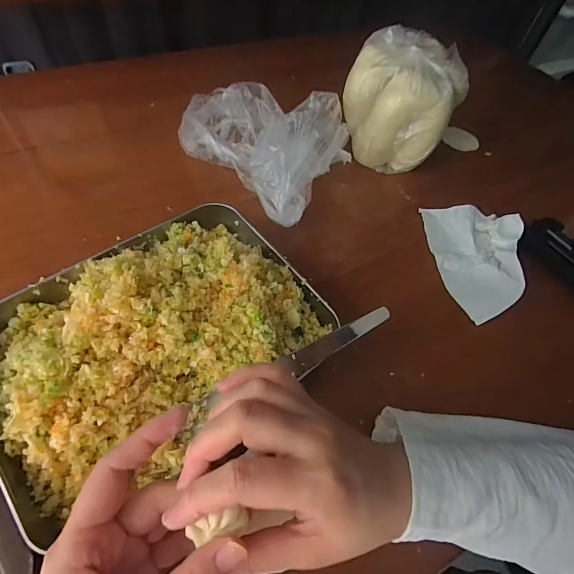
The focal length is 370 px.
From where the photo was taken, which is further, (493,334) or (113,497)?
(493,334)

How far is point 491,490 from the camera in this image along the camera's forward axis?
9.25 inches

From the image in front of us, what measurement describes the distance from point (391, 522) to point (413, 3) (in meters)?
1.231

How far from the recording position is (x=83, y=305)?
0.271m

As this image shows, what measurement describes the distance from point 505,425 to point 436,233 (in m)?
0.222

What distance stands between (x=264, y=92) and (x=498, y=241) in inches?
13.31

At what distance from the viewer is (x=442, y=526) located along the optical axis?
0.723 feet

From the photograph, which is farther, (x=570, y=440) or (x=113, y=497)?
(x=570, y=440)

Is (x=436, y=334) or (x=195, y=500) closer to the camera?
(x=195, y=500)

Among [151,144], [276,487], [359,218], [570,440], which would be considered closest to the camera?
[276,487]

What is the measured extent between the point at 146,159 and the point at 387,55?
325mm

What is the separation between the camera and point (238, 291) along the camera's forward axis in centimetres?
29.7

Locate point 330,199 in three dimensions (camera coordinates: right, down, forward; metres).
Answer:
(0.054, -0.109, 0.462)

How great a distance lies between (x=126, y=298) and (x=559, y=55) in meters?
1.677

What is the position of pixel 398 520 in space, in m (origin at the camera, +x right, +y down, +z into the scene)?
(0.063, 0.132, 0.209)

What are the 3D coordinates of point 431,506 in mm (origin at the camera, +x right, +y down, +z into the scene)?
(86, 131, 222)

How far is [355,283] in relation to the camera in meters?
0.394

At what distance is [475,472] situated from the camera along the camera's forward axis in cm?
23.9

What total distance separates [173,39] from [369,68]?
44.8 cm

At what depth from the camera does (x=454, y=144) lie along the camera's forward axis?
0.556m

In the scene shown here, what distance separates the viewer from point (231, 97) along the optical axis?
18.83 inches

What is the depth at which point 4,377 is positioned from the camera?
27.2 cm

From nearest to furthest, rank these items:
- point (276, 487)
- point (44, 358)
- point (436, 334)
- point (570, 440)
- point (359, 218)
point (276, 487) < point (44, 358) < point (570, 440) < point (436, 334) < point (359, 218)
